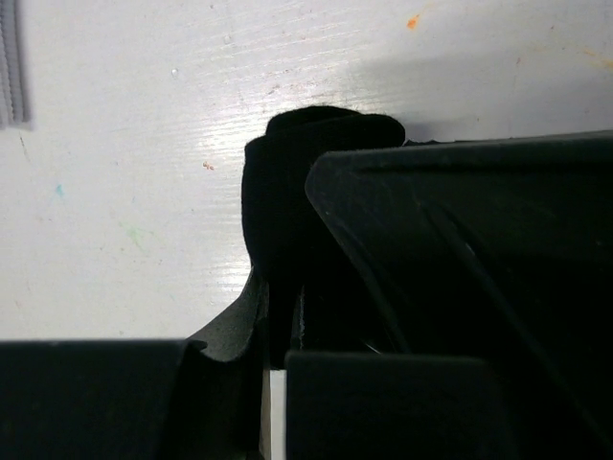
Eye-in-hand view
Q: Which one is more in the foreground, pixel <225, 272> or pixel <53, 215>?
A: pixel <225, 272>
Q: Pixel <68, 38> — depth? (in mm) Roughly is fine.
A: 191
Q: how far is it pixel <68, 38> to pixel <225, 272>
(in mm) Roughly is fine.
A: 145
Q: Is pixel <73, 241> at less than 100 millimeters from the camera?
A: No.
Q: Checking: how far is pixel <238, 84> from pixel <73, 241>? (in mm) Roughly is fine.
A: 144
